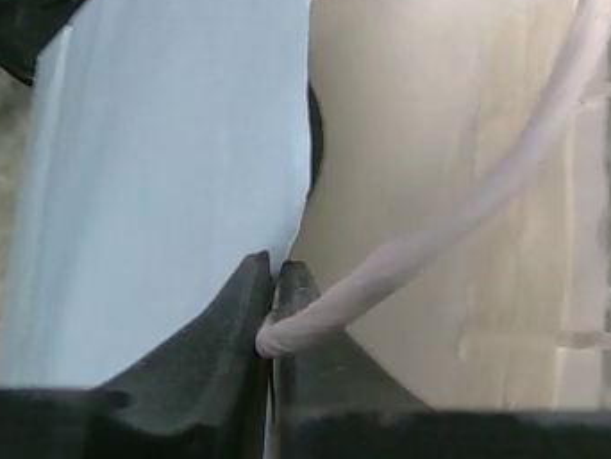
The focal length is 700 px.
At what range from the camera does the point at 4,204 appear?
0.41m

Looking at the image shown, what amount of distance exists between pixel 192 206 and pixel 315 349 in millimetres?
89

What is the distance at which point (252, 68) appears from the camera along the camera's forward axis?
16.5cm

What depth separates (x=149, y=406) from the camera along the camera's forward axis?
75 mm

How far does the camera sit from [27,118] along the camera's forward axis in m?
0.42

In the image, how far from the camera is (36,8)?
40.7 cm

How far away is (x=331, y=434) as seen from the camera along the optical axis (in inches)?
1.33

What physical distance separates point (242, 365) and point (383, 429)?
0.190 feet

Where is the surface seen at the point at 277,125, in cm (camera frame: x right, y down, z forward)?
(-0.6, -2.3, 15.2)

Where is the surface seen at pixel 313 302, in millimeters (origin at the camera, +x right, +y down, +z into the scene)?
(1, 11, 108)

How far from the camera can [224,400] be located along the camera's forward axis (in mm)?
78

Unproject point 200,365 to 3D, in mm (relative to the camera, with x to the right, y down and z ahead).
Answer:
(-13, 17, 89)

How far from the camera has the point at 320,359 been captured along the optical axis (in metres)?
0.09

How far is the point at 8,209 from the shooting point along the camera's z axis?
1.342ft
